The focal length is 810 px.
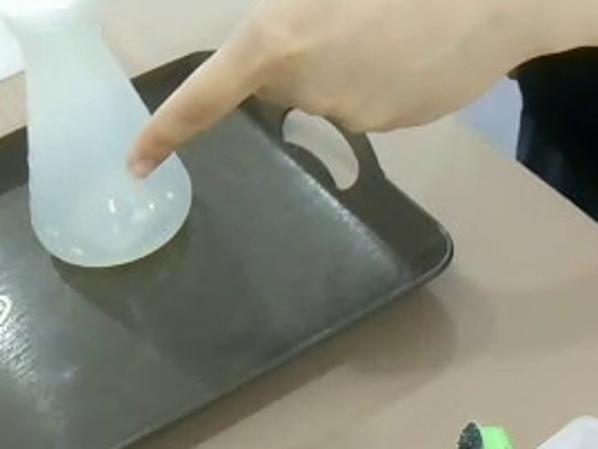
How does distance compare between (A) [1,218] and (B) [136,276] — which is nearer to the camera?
(B) [136,276]

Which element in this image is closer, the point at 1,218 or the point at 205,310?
the point at 205,310

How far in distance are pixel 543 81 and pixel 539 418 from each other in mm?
315

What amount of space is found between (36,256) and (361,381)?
22.6cm

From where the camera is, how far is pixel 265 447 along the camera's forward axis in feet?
1.296

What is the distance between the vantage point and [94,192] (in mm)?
444

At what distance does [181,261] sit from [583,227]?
25.2 cm

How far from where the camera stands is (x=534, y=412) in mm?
400

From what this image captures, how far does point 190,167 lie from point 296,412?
0.209 metres

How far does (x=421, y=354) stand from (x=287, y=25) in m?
0.211

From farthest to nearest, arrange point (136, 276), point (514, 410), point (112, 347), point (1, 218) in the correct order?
point (1, 218) → point (136, 276) → point (112, 347) → point (514, 410)

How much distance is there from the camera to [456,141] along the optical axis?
0.555 metres

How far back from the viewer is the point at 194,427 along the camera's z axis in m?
0.406

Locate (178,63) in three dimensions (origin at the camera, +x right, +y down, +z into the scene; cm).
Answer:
(-8.9, -12.3, 59.8)

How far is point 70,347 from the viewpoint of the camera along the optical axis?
444 millimetres

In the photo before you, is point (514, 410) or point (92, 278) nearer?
point (514, 410)

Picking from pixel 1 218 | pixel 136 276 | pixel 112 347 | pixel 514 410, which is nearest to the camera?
pixel 514 410

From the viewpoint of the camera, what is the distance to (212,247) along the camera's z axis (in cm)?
49.3

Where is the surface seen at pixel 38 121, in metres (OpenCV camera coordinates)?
(-0.142, -0.058, 0.425)

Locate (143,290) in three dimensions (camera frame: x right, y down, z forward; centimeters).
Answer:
(-9.2, 3.9, 47.2)

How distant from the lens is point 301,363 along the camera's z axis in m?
0.433

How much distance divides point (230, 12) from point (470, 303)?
1.241 feet

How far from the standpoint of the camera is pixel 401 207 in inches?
18.89
